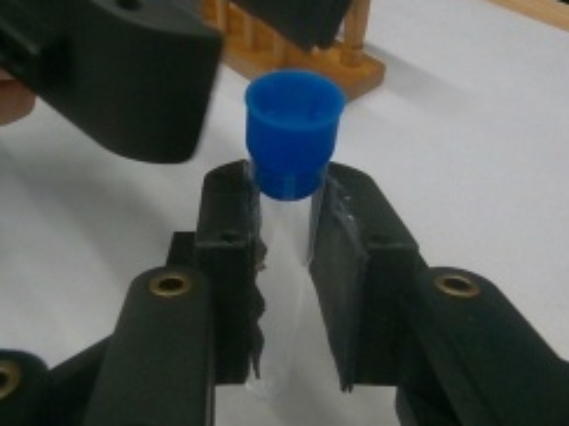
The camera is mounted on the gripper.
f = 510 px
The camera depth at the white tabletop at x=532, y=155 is 29.3 centimetres.
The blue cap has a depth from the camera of 7.0 centimetres.
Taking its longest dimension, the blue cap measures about 2.0 centimetres.
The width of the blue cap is 1.3 centimetres.
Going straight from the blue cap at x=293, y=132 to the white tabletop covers 27.8 centimetres.
